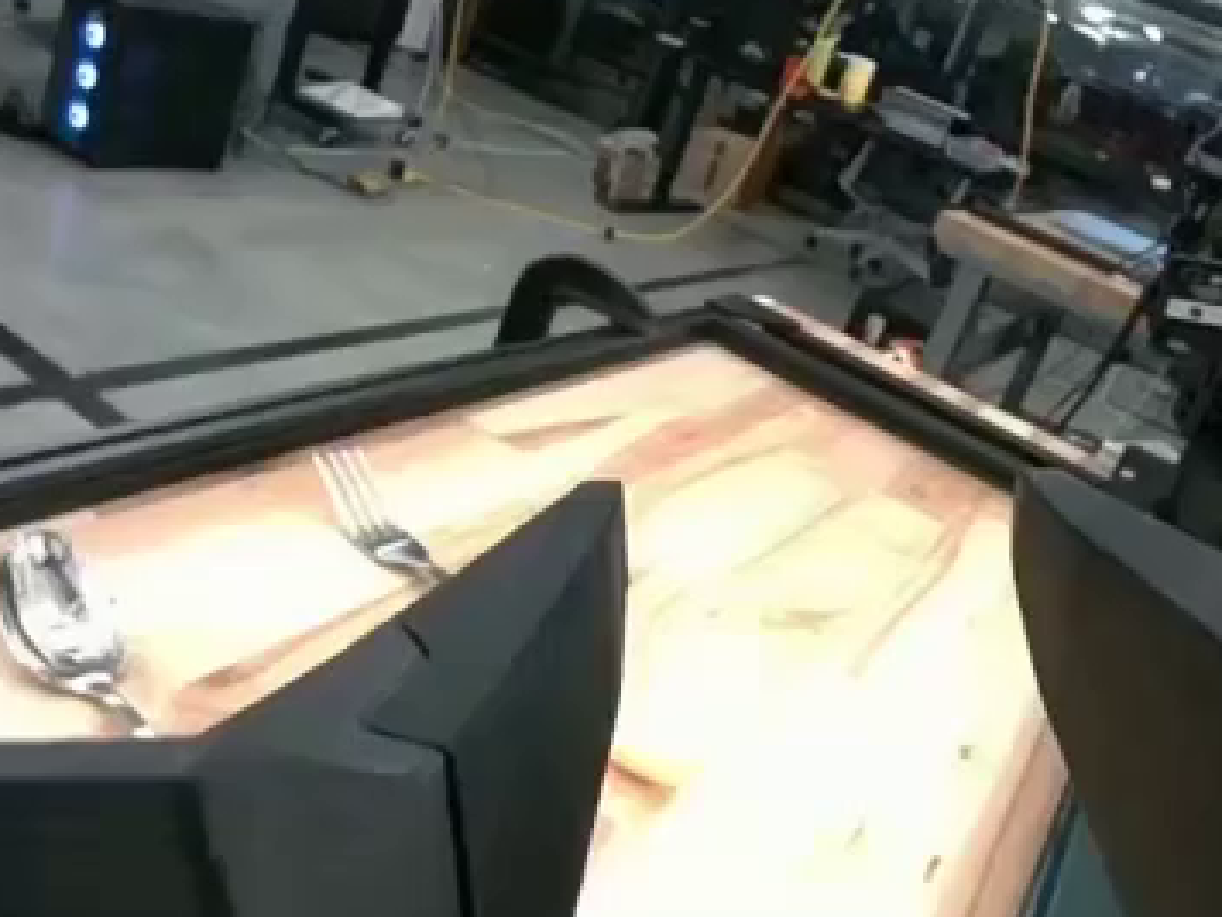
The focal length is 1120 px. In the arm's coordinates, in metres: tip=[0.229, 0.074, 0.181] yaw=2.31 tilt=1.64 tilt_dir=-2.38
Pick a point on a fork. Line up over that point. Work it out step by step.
Fork: at (396, 547)
Going straight down, the gripper lands: below the image
Error right in the image ≈ -0.075 m
Error up in the image ≈ 0.307 m
Image right, in the arm's axes = (cos(yaw), sin(yaw)) = (cos(2.31), sin(2.31)) = (-0.674, 0.739)
Image up, in the arm's axes = (-sin(yaw), cos(yaw)) = (-0.739, -0.674)
Move = error right × image right + error up × image up = -0.075 × (-0.674, 0.739) + 0.307 × (-0.739, -0.674) = (-0.176, -0.262) m
Goal = tip + move = (0.229, 0.074) + (-0.176, -0.262) = (0.053, -0.188) m
Length of the move = √((-0.176)² + (-0.262)²) = 0.316 m
Lined up to begin with (within 0.02 m)? 0.316 ≥ 0.02, so no
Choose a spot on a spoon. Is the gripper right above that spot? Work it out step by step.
Spoon: at (60, 633)
Going straight down, the gripper lands: below the image
Error right in the image ≈ -0.149 m
Error up in the image ≈ 0.196 m
Image right, in the arm's axes = (cos(yaw), sin(yaw)) = (cos(2.31), sin(2.31)) = (-0.674, 0.739)
Image up, in the arm's axes = (-sin(yaw), cos(yaw)) = (-0.739, -0.674)
Move = error right × image right + error up × image up = -0.149 × (-0.674, 0.739) + 0.196 × (-0.739, -0.674) = (-0.044, -0.242) m
Goal = tip + move = (0.229, 0.074) + (-0.044, -0.242) = (0.185, -0.168) m
Length of the move = √((-0.044)² + (-0.242)²) = 0.246 m
Lined up (within 0.02 m)? 0.246 ≥ 0.02, so no
